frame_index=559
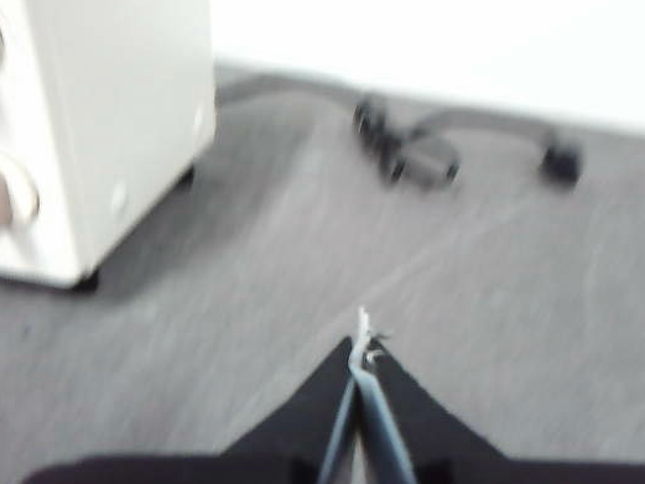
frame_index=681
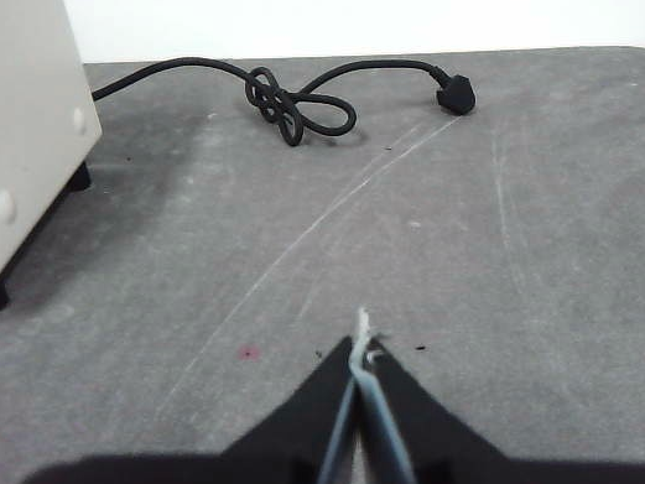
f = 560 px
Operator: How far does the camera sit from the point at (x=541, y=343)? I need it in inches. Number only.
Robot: 11.0
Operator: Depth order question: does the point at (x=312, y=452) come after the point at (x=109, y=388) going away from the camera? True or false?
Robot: false
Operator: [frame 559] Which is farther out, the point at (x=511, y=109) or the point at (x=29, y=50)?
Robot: point at (x=511, y=109)
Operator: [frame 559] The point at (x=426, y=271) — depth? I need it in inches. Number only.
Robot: 15.3
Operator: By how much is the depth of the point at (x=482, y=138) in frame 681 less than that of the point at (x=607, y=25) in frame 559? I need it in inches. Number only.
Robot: 4.3
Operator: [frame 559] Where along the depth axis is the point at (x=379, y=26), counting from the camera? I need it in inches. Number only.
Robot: 26.4
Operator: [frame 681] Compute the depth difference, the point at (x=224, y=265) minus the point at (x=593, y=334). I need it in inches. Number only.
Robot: 2.8
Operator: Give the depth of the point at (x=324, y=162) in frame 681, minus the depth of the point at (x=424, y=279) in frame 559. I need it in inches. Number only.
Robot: 3.5
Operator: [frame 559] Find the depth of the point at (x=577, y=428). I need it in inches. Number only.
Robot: 11.1
